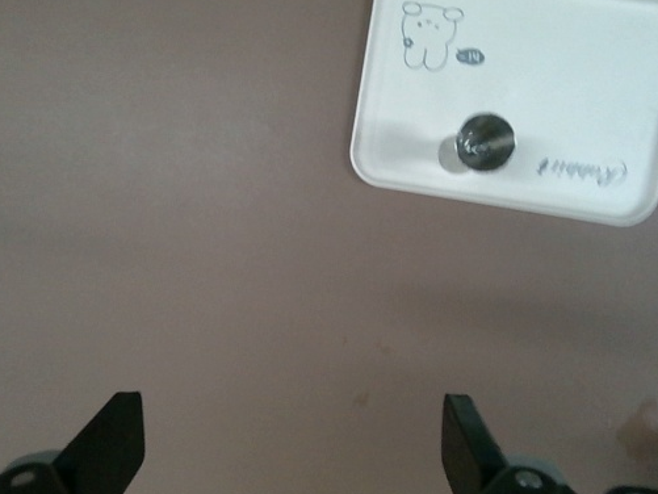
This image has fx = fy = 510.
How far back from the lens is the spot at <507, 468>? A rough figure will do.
11 cm.

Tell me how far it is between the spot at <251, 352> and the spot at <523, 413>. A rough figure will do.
30 cm.

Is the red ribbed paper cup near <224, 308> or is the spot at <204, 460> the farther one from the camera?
No red ribbed paper cup in this image.

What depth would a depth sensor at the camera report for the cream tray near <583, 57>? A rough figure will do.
49 cm.

